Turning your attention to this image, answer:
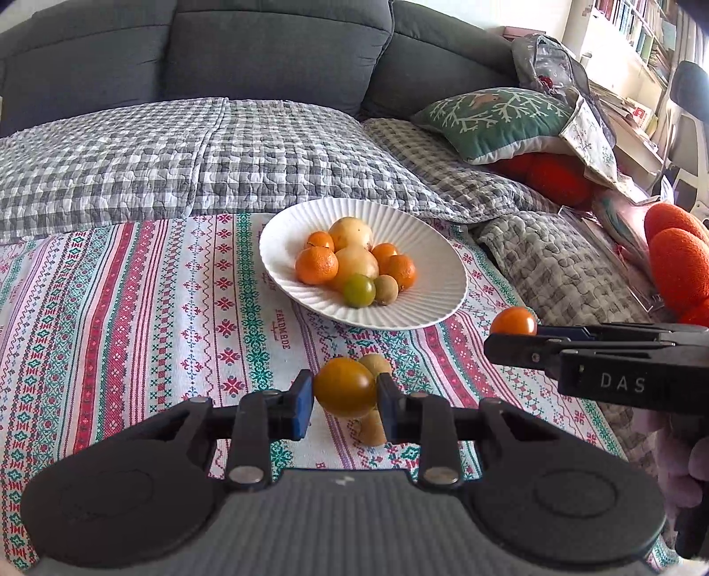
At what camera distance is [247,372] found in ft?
0.817

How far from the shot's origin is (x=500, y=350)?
0.556ft

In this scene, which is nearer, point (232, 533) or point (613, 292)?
point (232, 533)

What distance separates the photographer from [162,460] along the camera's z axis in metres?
0.059

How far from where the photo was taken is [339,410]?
0.473 ft

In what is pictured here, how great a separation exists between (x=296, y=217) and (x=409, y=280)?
0.144 metres

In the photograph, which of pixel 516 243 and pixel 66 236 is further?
pixel 516 243

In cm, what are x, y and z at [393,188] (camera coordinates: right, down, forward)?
(6.9, -16.3, 44.4)

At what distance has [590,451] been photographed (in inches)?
2.19

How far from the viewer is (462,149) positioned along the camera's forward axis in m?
0.533

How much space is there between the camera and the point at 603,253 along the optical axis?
1.373 ft

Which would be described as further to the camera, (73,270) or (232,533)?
(73,270)

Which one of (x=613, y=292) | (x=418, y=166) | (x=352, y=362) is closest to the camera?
(x=352, y=362)

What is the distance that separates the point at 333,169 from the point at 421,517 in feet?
1.447

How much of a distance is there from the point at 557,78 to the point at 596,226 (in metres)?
0.643

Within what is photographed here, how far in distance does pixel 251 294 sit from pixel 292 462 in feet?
0.533

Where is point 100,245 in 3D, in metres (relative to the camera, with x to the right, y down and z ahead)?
(-0.291, -0.070, 0.311)

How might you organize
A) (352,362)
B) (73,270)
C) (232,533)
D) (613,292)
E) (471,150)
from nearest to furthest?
(232,533)
(352,362)
(73,270)
(613,292)
(471,150)

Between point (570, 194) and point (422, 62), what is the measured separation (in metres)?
0.564

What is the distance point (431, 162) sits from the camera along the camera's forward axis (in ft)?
1.912

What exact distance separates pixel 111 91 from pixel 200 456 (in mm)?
958

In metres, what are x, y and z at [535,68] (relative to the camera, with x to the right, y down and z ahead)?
(0.575, -0.711, 0.679)

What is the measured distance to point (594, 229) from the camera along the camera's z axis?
1.491ft
